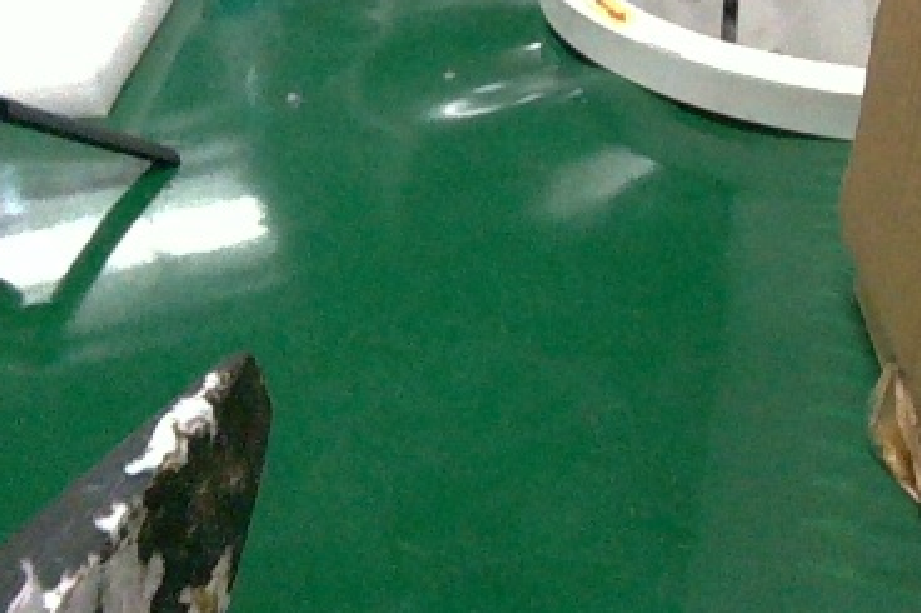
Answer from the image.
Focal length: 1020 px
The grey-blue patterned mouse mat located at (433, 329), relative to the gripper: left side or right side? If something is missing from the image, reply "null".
null
